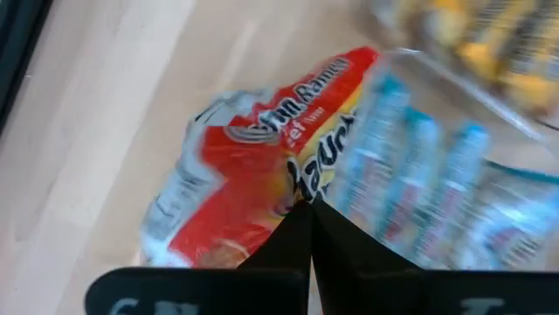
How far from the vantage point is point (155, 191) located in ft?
0.938

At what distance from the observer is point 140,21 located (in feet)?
0.822

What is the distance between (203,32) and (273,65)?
2.81 inches

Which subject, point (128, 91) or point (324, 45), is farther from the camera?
point (324, 45)

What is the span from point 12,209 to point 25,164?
0.047m

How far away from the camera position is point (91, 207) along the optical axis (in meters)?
0.278

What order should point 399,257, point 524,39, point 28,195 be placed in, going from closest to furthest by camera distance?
point 399,257, point 524,39, point 28,195

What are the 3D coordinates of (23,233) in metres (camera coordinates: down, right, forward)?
(0.071, -0.251, 0.271)

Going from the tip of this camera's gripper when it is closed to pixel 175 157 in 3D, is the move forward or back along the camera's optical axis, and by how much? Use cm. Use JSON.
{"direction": "forward", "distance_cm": 17.2}

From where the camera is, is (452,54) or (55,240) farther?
(55,240)

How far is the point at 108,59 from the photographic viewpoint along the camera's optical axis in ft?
0.828

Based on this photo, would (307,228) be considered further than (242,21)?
No

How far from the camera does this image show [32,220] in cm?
27.0

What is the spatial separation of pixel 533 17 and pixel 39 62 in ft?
1.362

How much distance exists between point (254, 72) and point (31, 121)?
0.680 feet

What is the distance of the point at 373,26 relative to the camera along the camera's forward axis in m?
0.288

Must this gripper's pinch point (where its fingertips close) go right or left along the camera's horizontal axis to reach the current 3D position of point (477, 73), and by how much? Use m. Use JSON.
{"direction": "right", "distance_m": 0.165}

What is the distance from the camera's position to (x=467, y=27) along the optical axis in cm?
23.4

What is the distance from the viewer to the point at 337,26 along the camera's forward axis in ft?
0.925

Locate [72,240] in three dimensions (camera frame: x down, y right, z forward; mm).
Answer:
(80, -210, 281)

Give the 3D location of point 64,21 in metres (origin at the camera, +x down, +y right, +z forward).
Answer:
(-0.119, -0.187, 0.240)

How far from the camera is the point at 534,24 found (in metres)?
0.226

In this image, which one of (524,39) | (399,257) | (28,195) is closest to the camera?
(399,257)

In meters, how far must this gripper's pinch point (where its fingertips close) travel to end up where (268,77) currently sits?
0.200

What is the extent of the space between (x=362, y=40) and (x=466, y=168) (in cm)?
15.8

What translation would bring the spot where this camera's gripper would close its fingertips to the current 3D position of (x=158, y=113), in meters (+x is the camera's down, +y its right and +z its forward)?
(-0.064, -0.128, 0.160)

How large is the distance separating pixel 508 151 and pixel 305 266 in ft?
1.318
